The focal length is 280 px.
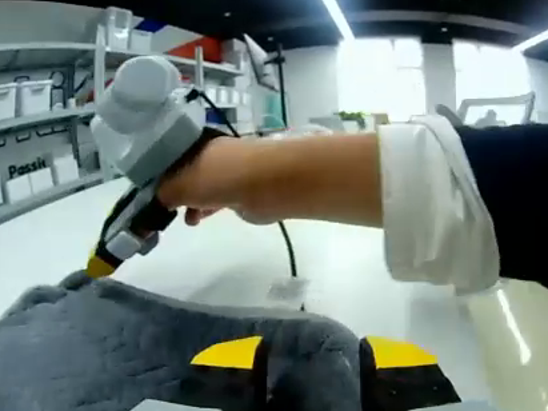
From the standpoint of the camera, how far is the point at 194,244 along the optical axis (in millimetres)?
367

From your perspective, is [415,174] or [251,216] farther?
[251,216]

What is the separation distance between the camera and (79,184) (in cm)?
197.8

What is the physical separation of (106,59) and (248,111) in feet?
9.480

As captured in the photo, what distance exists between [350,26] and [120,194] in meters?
5.054

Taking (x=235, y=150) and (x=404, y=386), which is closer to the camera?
(x=404, y=386)

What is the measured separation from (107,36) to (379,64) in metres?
4.571

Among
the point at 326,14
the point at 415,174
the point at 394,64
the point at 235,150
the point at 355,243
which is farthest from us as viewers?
the point at 394,64

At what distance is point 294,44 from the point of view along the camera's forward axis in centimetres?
494.3

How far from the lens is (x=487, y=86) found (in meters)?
3.895

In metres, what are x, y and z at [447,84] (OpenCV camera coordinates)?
(3.176, -2.338, 4.263)

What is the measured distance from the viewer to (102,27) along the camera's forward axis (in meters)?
1.791

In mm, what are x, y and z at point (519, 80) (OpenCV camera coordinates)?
(4612, -2530, 3529)

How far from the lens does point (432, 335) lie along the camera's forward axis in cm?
16.5

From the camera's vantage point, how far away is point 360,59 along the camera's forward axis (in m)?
4.723

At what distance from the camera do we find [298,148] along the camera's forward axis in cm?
16.6

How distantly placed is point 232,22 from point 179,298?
183.74 inches

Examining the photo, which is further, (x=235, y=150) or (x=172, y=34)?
(x=172, y=34)

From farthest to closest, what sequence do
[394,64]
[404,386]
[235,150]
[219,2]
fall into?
[394,64]
[219,2]
[235,150]
[404,386]

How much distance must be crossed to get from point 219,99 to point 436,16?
12.789ft

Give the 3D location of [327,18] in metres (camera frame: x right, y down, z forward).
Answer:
(0.786, -3.171, 3.968)

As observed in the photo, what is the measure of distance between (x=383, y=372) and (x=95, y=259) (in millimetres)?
236

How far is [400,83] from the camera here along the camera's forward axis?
458.4 cm
